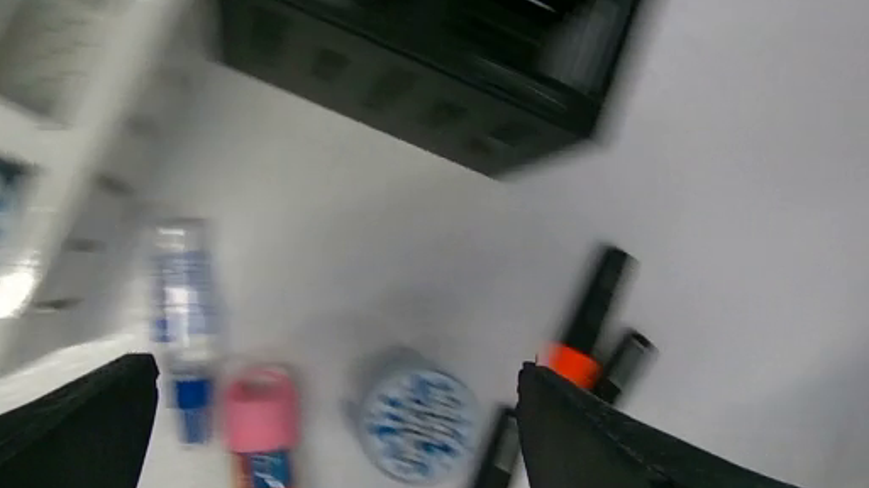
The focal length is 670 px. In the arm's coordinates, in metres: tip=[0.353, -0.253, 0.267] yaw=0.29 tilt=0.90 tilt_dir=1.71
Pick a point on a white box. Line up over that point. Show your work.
White box: pixel (73, 107)
Going straight down, the gripper lands at: (268, 328)
Error right in the image ≈ -0.083 m
Error up in the image ≈ 0.089 m
Image right, in the arm's axes = (cos(yaw), sin(yaw)) = (cos(0.29), sin(0.29)) = (0.958, 0.286)
Image up, in the arm's axes = (-sin(yaw), cos(yaw)) = (-0.286, 0.958)
Move = error right × image right + error up × image up = -0.083 × (0.958, 0.286) + 0.089 × (-0.286, 0.958) = (-0.105, 0.062) m
Target = tip + move = (0.353, -0.253) + (-0.105, 0.062) = (0.248, -0.191) m
Length of the move = √((-0.105)² + 0.062²) = 0.122 m
Lined up before moving (within 0.02 m)? 0.122 ≥ 0.02, so no
